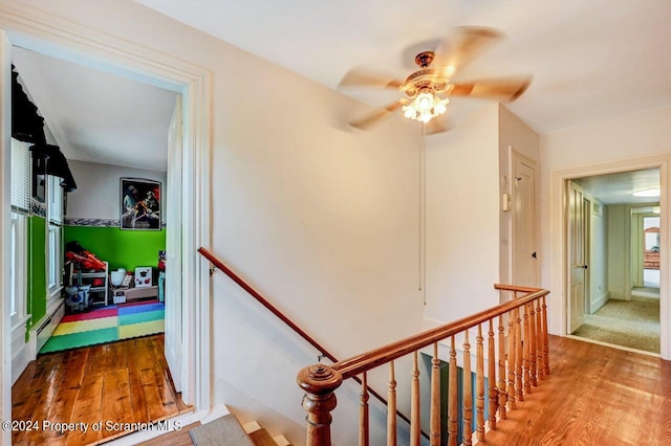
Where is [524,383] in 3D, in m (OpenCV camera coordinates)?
(1.46, 1.25, 2.25)

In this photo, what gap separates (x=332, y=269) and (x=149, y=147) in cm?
371

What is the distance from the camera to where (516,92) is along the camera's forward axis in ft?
6.74

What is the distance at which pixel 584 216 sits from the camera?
4242 mm

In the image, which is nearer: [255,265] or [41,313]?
[255,265]

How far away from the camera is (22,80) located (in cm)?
253

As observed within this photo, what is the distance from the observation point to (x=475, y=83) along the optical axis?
6.38 feet

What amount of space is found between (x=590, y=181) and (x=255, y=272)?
192 inches

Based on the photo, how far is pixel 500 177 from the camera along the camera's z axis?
2.94 m

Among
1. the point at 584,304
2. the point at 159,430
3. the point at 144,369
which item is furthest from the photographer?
the point at 584,304

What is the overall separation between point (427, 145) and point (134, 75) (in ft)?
9.66

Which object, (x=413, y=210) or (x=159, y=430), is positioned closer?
(x=159, y=430)

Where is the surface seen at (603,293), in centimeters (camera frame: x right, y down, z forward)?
(535, 141, 580)

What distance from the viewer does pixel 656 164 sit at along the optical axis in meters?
2.95

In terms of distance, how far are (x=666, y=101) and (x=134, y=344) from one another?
598 cm

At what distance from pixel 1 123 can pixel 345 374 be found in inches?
78.4

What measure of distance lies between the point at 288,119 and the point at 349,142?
70 cm

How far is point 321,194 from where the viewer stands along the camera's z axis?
2.63 m

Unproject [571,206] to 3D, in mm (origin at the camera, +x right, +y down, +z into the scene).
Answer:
(2995, -206, 3682)

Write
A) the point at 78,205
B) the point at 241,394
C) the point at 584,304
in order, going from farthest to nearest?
the point at 78,205, the point at 584,304, the point at 241,394

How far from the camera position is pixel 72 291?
4.57 m

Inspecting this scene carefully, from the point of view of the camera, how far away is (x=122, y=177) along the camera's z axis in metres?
5.62

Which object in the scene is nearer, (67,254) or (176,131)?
(176,131)
